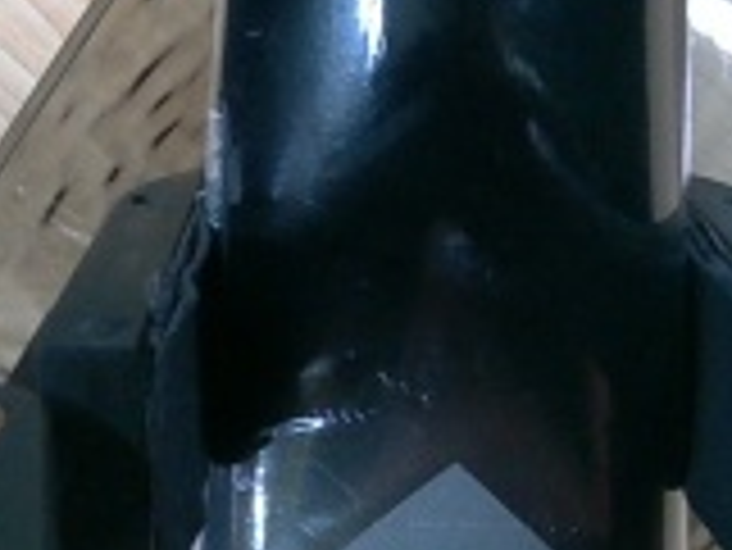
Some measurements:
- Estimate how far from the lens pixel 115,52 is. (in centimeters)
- 19.3 cm
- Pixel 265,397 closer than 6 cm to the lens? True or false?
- false
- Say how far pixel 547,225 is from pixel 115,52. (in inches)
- 5.6 in
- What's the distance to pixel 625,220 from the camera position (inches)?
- 3.0 in
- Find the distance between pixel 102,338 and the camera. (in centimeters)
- 6.8 cm
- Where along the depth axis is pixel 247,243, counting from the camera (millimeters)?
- 78 mm
